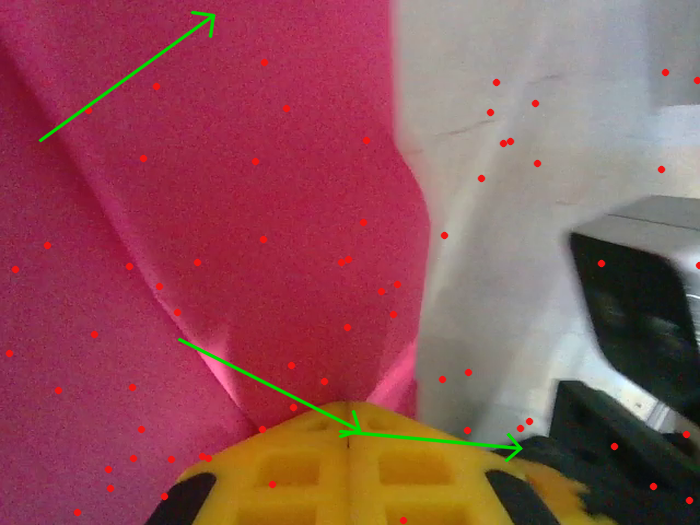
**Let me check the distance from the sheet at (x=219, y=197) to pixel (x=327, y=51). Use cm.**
About 3.3 cm apart.

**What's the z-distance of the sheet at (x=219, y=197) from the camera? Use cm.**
Roughly 6.6 cm.

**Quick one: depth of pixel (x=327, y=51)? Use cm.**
Its depth is about 7.6 cm.

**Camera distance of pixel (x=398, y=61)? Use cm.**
I'd estimate 8.9 cm.

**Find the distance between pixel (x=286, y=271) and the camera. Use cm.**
Around 7.8 cm.

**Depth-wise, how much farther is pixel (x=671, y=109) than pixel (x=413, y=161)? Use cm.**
16.6 cm farther.

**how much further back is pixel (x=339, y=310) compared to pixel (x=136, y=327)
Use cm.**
Pixel (x=339, y=310) is farther by 2.8 cm.

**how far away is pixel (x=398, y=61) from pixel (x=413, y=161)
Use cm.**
It comes to 2.1 cm.

